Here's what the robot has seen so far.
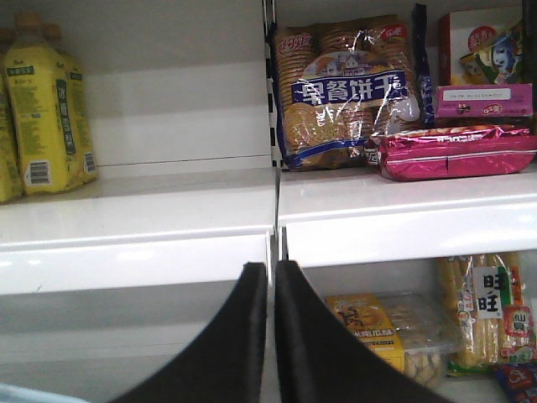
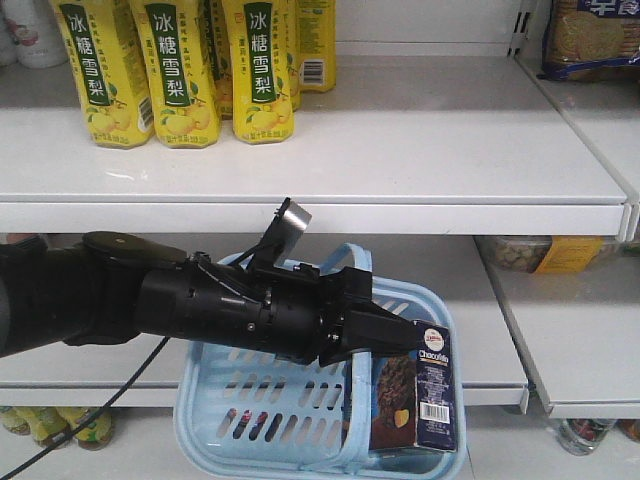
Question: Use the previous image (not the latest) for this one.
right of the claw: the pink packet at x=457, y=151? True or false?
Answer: True.

